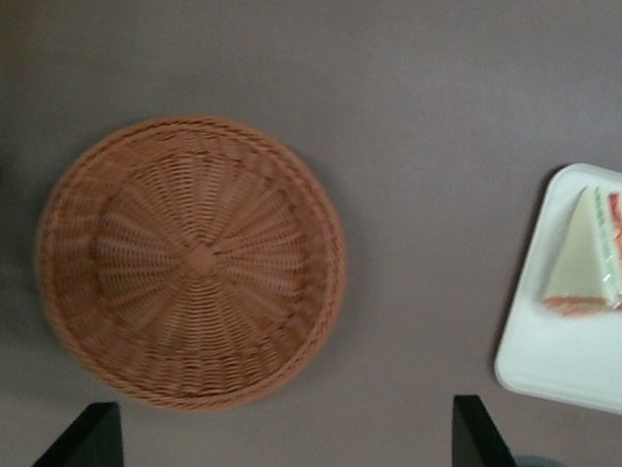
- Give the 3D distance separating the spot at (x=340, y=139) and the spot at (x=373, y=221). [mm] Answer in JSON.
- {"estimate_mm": 94}
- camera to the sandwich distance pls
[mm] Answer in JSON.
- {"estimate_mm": 591}
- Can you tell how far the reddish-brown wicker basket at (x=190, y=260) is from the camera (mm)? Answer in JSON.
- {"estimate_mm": 607}
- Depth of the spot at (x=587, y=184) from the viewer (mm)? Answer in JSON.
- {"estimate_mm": 594}
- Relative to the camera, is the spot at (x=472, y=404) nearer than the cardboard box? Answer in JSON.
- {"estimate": null}
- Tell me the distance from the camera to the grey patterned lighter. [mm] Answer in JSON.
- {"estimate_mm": null}
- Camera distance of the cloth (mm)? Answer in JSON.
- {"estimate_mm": null}
